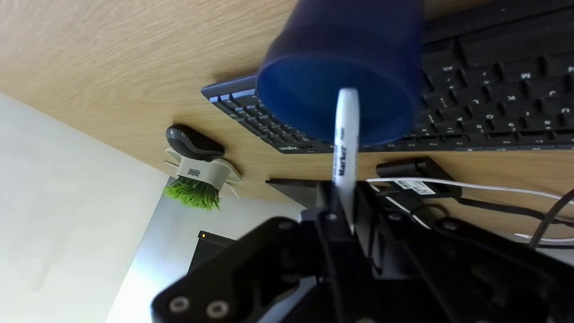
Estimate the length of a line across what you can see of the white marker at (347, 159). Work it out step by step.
True size ≈ 1.1 cm
Edge pixels: (333, 159), (356, 160)
Size in pixels = √((356 − 333)² + (160 − 159)²) = 23 px
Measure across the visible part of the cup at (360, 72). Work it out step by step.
True size ≈ 7.0 cm
Edge pixels: (258, 72), (420, 72)
Size in pixels = 420 − 258 = 162 px
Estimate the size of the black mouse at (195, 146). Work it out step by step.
True size ≈ 8.9 cm
Edge pixels: (166, 130), (217, 158)
Size in pixels = √((217 − 166)² + (158 − 130)²) = 58 px
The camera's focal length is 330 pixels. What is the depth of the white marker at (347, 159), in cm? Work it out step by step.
Distance from the camera = focal length × true size ÷ size in pixels = 330 × 1.1 ÷ 23 = 15.8 cm
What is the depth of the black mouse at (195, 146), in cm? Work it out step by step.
Distance from the camera = focal length × true size ÷ size in pixels = 330 × 8.9 ÷ 58 = 50.6 cm
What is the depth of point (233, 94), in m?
0.33
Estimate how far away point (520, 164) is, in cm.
32.2
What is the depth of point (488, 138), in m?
0.26
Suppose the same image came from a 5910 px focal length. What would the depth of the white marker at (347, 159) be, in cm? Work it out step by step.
Distance from the camera = focal length × true size ÷ size in pixels = 5910 × 1.1 ÷ 23 = 282.7 cm
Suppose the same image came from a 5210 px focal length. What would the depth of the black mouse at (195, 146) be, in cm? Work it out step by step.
Distance from the camera = focal length × true size ÷ size in pixels = 5210 × 8.9 ÷ 58 = 799.5 cm
